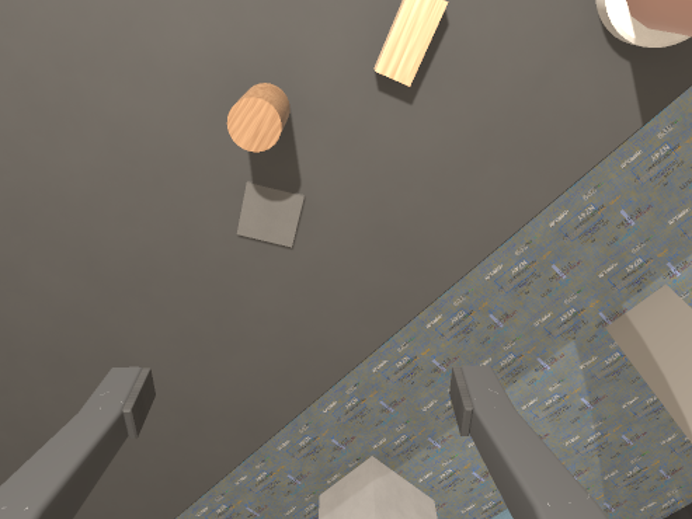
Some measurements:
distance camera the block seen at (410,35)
402 millimetres
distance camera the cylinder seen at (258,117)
386 millimetres
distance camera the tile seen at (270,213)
482 millimetres
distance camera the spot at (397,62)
411 millimetres
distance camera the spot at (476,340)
1630 millimetres
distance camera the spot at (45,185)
475 millimetres
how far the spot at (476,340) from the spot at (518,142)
1244 millimetres
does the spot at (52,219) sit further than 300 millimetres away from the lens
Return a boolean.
true
